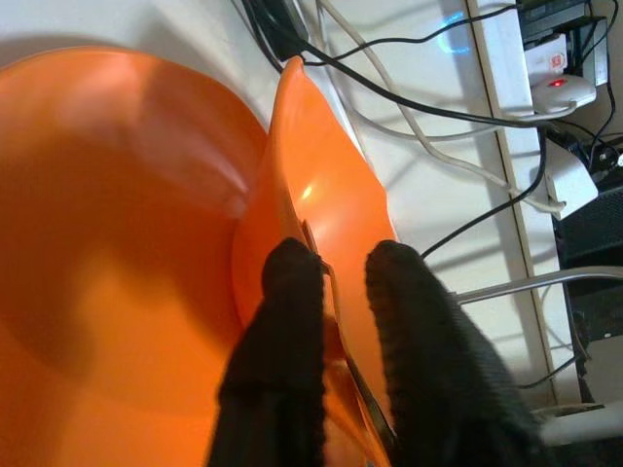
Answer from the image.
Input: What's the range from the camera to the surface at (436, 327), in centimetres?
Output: 7
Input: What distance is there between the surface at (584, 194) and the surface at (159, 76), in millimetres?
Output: 501
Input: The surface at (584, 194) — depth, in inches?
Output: 19
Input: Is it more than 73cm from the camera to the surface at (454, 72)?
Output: No.
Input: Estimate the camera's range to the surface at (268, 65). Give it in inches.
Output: 14
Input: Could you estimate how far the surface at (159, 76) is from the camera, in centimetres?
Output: 18
